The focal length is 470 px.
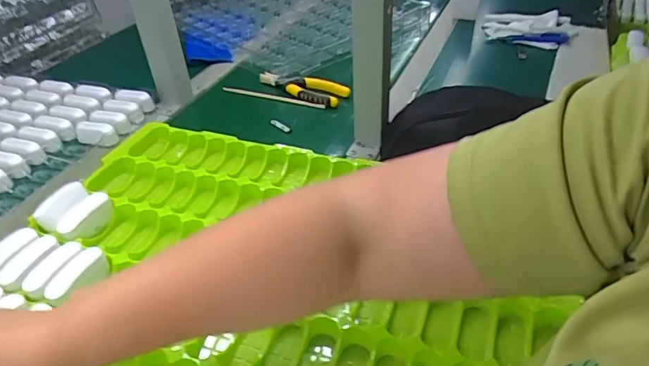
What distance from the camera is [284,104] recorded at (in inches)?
30.45

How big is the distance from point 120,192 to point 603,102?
0.557 meters

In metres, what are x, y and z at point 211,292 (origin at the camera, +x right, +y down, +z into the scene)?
(-0.075, 0.072, 0.314)

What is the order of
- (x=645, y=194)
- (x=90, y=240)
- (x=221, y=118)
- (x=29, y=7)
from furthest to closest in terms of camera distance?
1. (x=29, y=7)
2. (x=221, y=118)
3. (x=90, y=240)
4. (x=645, y=194)

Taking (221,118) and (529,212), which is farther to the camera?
(221,118)

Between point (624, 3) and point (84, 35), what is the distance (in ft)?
4.564

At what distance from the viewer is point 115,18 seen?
1.325 metres

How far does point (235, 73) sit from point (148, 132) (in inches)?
9.43

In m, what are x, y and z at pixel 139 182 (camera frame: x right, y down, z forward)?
(-0.241, -0.001, 0.618)

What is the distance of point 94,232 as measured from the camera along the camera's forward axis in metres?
0.531

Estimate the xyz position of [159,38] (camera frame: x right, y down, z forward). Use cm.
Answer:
(-24.9, -21.9, 71.3)

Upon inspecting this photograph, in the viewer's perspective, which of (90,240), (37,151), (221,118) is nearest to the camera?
(90,240)

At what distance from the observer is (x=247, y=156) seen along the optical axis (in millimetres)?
640

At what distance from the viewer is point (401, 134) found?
23.45 inches

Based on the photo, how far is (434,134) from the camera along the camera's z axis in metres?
0.582

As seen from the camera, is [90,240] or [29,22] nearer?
[90,240]

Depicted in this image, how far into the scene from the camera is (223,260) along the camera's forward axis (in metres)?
0.314

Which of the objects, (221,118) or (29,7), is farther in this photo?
(29,7)

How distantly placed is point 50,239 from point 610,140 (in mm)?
513

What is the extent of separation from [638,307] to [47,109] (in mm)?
763

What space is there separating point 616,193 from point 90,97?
2.356ft

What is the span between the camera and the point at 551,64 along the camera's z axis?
0.848 m

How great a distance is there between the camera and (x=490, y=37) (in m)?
0.922
